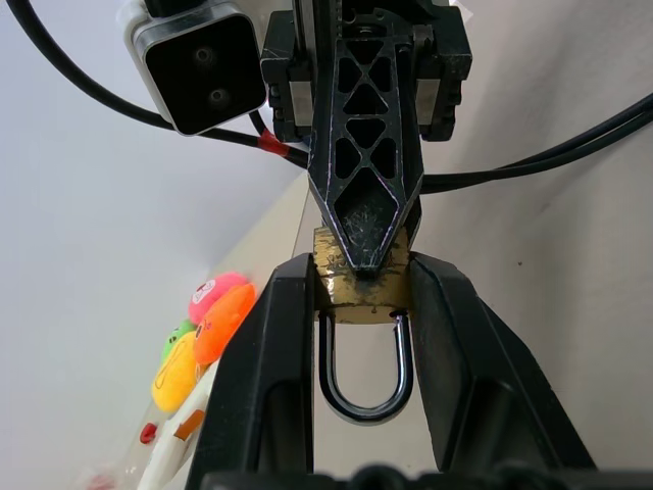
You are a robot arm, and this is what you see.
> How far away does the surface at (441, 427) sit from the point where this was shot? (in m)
0.073 meters.
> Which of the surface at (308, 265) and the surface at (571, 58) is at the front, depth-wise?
The surface at (308, 265).
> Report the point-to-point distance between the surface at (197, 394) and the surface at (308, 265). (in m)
0.374 meters.
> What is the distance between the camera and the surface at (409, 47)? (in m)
0.114 meters.
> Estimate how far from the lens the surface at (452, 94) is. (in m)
0.130 meters.
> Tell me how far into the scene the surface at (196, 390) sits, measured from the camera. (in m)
0.418 meters.
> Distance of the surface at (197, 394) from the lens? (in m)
0.412 meters.
